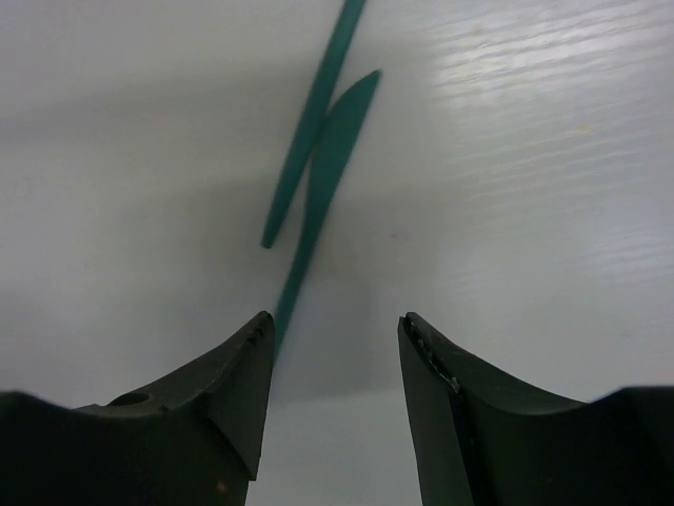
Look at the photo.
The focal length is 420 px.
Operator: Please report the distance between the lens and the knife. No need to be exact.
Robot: ~16 centimetres
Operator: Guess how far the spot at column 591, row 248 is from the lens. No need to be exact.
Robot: ~16 centimetres
